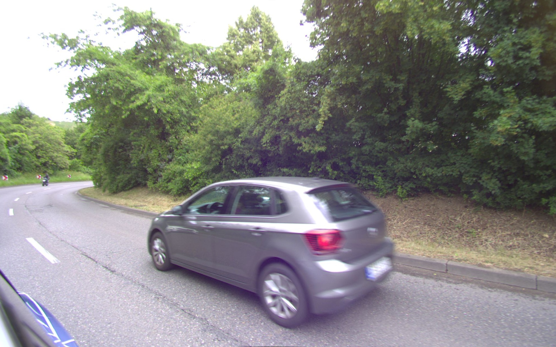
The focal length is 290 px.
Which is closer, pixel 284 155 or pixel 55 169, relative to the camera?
pixel 284 155

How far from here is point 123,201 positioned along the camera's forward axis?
15609mm

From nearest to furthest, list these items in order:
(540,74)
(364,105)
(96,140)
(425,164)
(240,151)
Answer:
(540,74) → (425,164) → (364,105) → (240,151) → (96,140)

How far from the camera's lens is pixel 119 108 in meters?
17.1

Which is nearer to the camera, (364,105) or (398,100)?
(398,100)

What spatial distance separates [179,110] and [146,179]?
5.10 meters

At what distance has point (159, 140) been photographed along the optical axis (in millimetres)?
15359

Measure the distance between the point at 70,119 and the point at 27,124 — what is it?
44.6 m

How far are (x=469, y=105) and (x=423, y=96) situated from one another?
0.96 metres

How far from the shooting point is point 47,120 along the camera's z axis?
53.1 m

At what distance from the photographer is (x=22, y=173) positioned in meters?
42.7

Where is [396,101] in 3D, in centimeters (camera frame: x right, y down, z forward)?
(326, -186, 772)

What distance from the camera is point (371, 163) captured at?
26.0 feet

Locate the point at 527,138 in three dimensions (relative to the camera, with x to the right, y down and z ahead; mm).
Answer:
(4669, -611, 5319)

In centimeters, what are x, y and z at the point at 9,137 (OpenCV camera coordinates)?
(-3734, -485, 4089)

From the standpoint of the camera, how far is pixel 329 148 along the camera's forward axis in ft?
23.6

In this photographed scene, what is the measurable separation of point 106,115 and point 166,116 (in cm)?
525

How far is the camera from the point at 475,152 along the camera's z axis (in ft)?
20.4

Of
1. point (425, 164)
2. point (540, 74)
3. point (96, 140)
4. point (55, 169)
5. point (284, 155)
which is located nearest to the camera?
point (540, 74)

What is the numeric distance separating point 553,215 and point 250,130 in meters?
7.82

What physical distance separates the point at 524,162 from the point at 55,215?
1453 centimetres

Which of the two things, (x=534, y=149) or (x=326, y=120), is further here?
(x=326, y=120)

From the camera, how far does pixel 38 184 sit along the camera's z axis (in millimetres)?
42109
